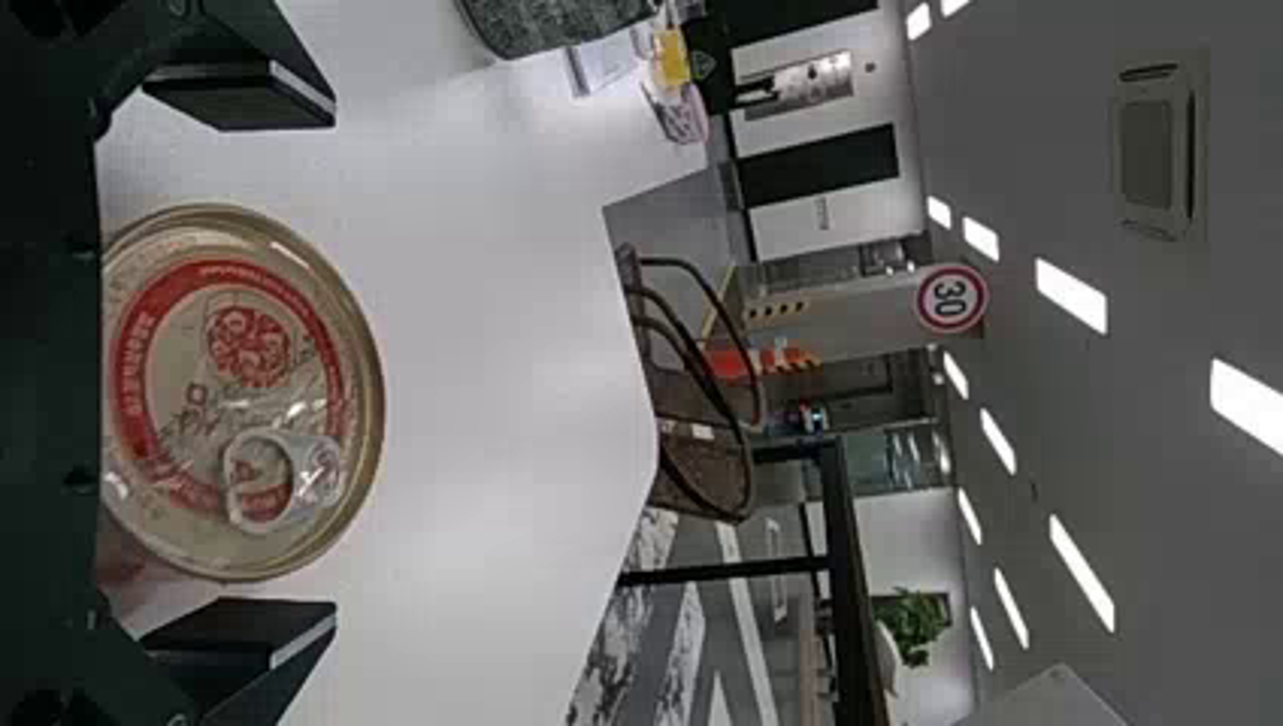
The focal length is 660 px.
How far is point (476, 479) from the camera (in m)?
0.260
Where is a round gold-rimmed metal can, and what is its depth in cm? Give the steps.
Location: (237, 346)
Edges: (245, 210), (245, 579)
Apparent size = 579 - 210 = 369 px
Actual size ≈ 7.4 cm
Depth = focal length × actual size / apparent size = 660 × 7.4 / 369 = 13.2 cm
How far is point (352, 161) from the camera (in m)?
0.218
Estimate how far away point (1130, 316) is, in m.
3.611
